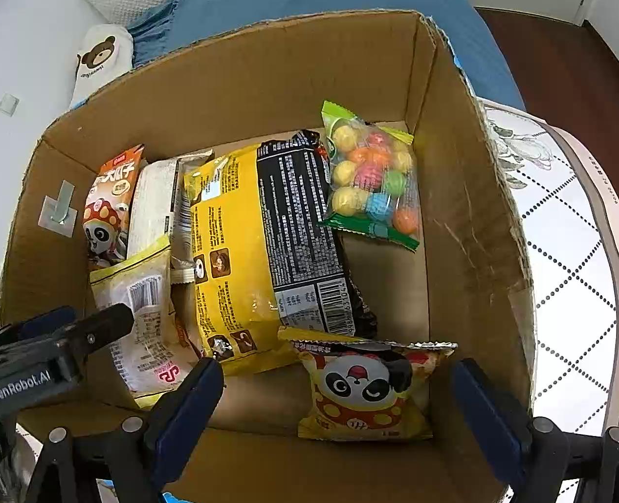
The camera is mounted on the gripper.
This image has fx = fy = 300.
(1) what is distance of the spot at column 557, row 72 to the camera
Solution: about 32 inches
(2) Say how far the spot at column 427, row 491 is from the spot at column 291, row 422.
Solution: about 4 inches
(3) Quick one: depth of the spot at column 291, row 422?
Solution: about 7 inches
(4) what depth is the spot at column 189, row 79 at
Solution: about 7 inches
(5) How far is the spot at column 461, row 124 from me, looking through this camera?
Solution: about 5 inches
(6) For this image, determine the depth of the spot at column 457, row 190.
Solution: about 5 inches
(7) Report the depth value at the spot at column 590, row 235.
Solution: about 6 inches
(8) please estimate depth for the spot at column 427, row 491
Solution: about 4 inches
